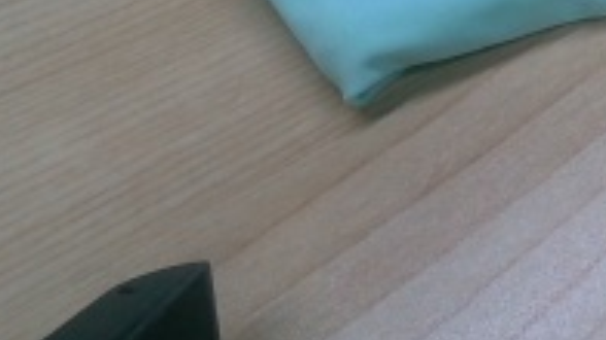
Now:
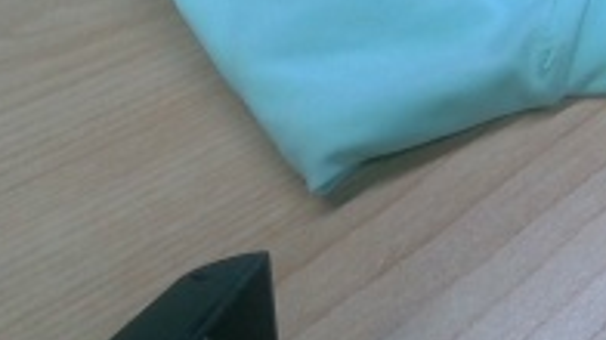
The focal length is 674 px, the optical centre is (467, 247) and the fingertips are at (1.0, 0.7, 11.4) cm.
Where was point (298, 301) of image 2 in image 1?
[332, 222]
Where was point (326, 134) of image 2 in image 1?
[363, 37]
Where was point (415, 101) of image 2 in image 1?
[465, 3]
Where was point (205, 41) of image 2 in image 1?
out of view
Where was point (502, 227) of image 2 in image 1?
[559, 146]
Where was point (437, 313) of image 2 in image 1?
[490, 237]
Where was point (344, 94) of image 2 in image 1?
out of view
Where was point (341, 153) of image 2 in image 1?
[381, 58]
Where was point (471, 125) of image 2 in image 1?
[527, 32]
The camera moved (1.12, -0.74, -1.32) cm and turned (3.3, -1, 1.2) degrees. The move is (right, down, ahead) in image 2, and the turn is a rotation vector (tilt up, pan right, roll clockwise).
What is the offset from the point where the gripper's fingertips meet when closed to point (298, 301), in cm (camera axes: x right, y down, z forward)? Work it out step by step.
Same point in image 1: (332, 222)
Lens distortion: small
With the camera's turn undone = (332, 222) rotated by (-3.3, 1, -1.2) degrees = (344, 264)
Disparity in x = 344 − 298 = 46 px
Pixels from centre = 344 − 467 = -123 px
Depth = (focal length × move right − pixels from centre × move ahead) ÷ disparity = (674 × 1.12 − (-123) × (-1.32)) ÷ 46 = (754.88 − 162.36) ÷ 46 = 592.52 ÷ 46 = 12.9 cm
Right of the camera = (x − centre x) × depth ÷ focal length = (298 − 467) × 12.9 ÷ 674 = -3.2 cm
Down from the camera = (y − centre y) × depth ÷ focal length = (301 − 247) × 12.9 ÷ 674 = 1.0 cm
Offset = (right, down, depth) − fingertips = (-3.2, 1.0, 12.9) − (1.0, 0.7, 11.4) = (-4.2, 0.3, 1.5) cm
Between the fingers? maybe
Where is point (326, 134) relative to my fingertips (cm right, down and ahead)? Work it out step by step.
Same point in image 1: (363, 37)
Lens distortion: small
With the camera's turn undone = (363, 37) rotated by (-3.3, 1, -1.2) degrees = (373, 81)
Disparity in y = 81 − 134 = -53 px
Pixels from centre = 81 − 247 = -166 px
Depth = (focal length × move down − pixels from centre × move ahead) ÷ disparity = (674 × (-0.74) − (-166) × (-1.32)) ÷ (-53) = (-498.76 − 219.12) ÷ (-53) = -717.88 ÷ (-53) = 13.5 cm
Right of the camera = (x − centre x) × depth ÷ focal length = (326 − 467) × 13.5 ÷ 674 = -2.8 cm
Down from the camera = (y − centre y) × depth ÷ focal length = (134 − 247) × 13.5 ÷ 674 = -2.3 cm
Offset = (right, down, depth) − fingertips = (-2.8, -2.3, 13.5) − (1.0, 0.7, 11.4) = (-3.8, -3.0, 2.1) cm
Between the fingers? no
